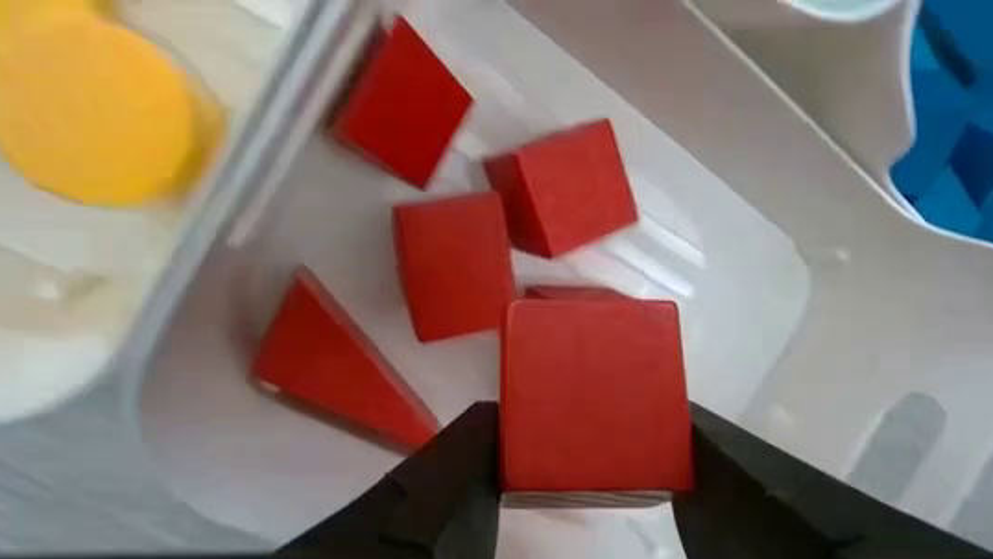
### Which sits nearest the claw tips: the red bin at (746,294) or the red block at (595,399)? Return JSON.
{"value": "red block"}

